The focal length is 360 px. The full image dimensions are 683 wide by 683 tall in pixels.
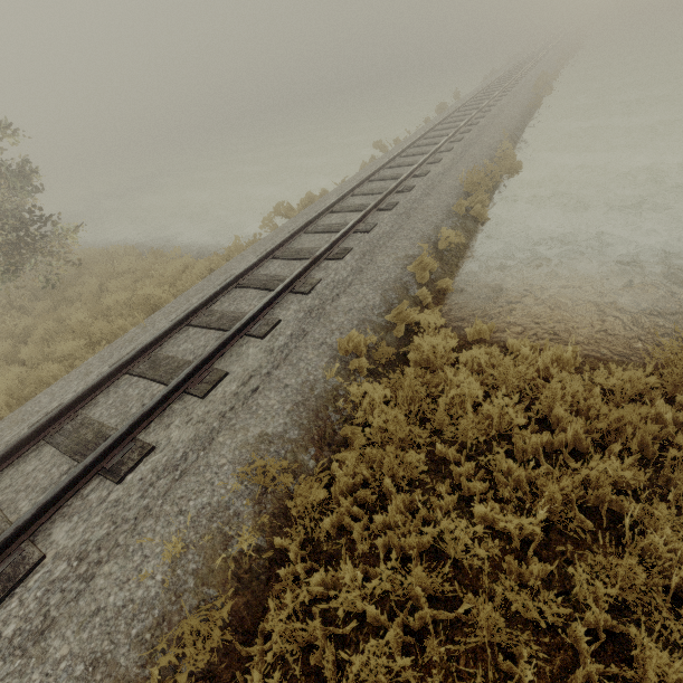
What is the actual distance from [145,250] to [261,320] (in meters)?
9.32

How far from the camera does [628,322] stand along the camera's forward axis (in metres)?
5.44

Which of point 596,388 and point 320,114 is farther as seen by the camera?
point 320,114

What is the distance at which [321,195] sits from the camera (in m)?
14.5

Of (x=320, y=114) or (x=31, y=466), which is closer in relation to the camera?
(x=31, y=466)

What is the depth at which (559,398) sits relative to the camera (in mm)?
4149

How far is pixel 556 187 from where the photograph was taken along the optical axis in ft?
35.8

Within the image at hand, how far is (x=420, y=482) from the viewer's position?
165 inches

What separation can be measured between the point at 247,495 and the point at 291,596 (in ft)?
3.79

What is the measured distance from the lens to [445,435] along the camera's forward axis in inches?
178

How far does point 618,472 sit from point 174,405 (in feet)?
17.6

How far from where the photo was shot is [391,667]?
271 cm

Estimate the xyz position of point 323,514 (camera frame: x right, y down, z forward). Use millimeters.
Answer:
(-203, 1990, 4134)

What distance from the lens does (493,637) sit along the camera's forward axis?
291cm

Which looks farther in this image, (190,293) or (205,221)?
(205,221)

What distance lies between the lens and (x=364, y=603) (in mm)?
3155

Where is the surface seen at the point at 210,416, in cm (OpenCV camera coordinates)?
(-179, 102, 494)

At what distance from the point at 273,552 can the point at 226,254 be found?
28.4 feet

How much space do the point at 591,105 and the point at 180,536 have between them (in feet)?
86.5

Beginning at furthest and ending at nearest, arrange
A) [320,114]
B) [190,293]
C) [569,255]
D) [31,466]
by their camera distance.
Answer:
[320,114] > [190,293] > [569,255] > [31,466]

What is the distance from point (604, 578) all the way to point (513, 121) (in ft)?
61.1

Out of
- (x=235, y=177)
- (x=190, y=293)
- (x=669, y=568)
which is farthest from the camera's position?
(x=235, y=177)
